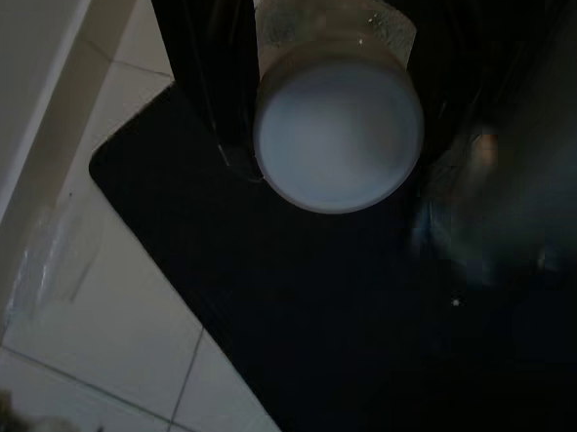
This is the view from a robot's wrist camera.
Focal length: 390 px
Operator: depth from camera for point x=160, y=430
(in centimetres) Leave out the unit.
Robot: 68.6
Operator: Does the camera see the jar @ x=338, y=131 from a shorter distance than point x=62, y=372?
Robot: Yes.
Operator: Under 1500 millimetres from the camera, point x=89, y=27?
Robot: Yes.
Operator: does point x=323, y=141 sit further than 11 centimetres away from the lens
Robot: No.
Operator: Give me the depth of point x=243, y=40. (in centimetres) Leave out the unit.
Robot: 6.8
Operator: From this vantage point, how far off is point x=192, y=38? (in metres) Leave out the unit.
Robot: 0.065
